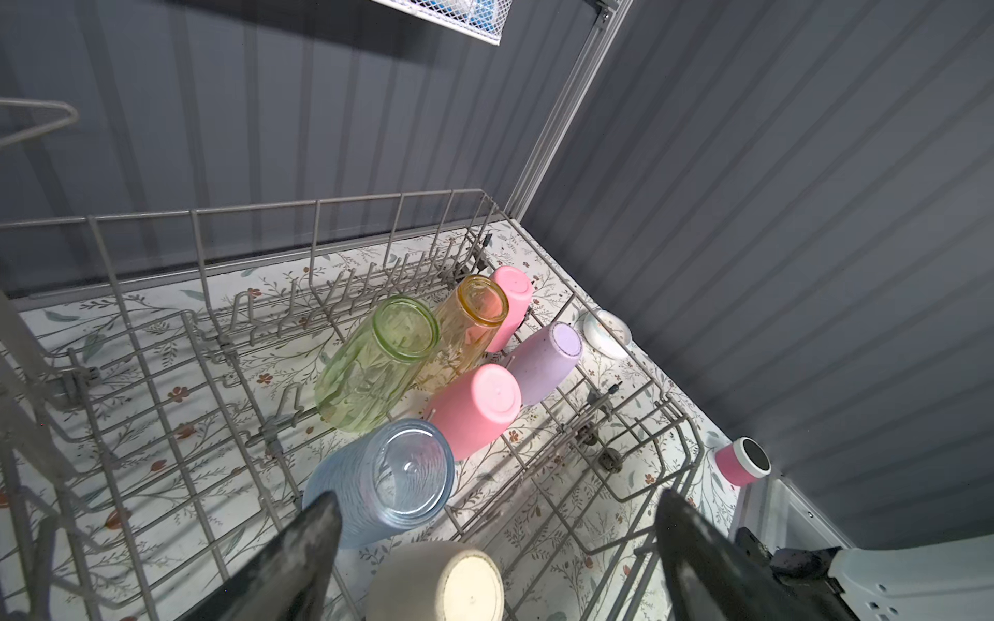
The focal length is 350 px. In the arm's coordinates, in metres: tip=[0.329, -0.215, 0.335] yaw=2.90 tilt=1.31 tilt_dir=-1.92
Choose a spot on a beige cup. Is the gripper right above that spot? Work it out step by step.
Beige cup: at (436, 580)
Where the gripper would land: below the picture
Error right in the picture ~ 0.031 m
Error up in the picture ~ 0.022 m
Picture right, in the arm's axes = (cos(yaw), sin(yaw)) = (cos(2.90), sin(2.90)) = (-0.971, 0.239)
Picture up, in the arm's axes = (-sin(yaw), cos(yaw)) = (-0.239, -0.971)
Move = error right * picture right + error up * picture up = 0.031 * (-0.971, 0.239) + 0.022 * (-0.239, -0.971) = (-0.035, -0.014) m
Target = tip + move = (0.329, -0.215) + (-0.035, -0.014) = (0.294, -0.229) m
Length of the move = sqrt((-0.035)**2 + (-0.014)**2) = 0.038 m
Lined up (within 0.02 m)? 0.038 >= 0.02, so no
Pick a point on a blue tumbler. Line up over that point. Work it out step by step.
Blue tumbler: at (391, 473)
Where the gripper would land: below the picture
Error right in the picture ~ -0.014 m
Error up in the picture ~ 0.067 m
Picture right, in the arm's axes = (cos(yaw), sin(yaw)) = (cos(2.90), sin(2.90)) = (-0.971, 0.239)
Picture up, in the arm's axes = (-sin(yaw), cos(yaw)) = (-0.239, -0.971)
Move = error right * picture right + error up * picture up = -0.014 * (-0.971, 0.239) + 0.067 * (-0.239, -0.971) = (-0.002, -0.068) m
Target = tip + move = (0.329, -0.215) + (-0.002, -0.068) = (0.327, -0.283) m
Length of the move = sqrt((-0.002)**2 + (-0.068)**2) = 0.068 m
Lined up before the move (within 0.02 m)? 0.068 >= 0.02, so no
